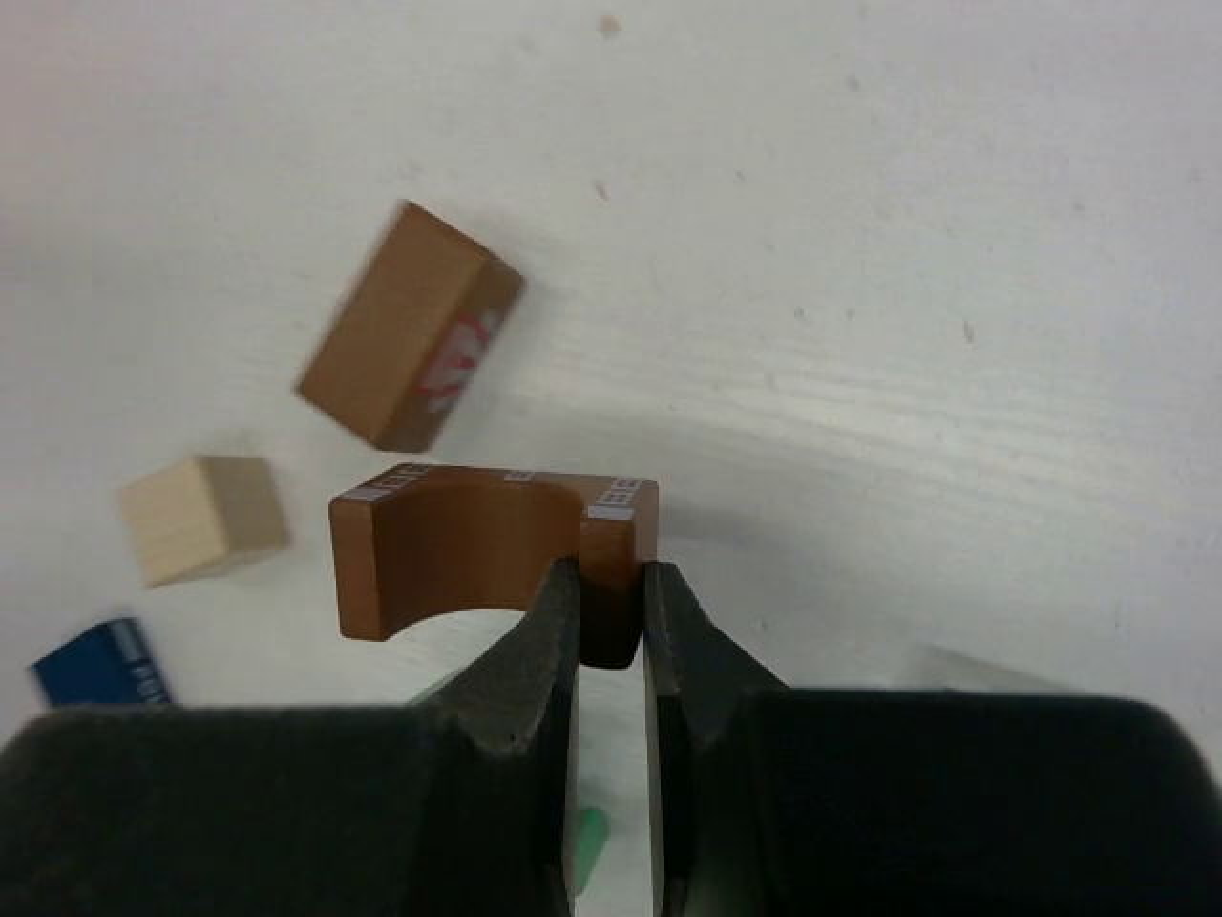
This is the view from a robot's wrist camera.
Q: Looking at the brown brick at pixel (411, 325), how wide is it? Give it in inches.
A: about 1.5 inches
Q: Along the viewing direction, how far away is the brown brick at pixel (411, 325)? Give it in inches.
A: about 7.5 inches
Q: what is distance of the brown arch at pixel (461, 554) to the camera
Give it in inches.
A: about 6.2 inches
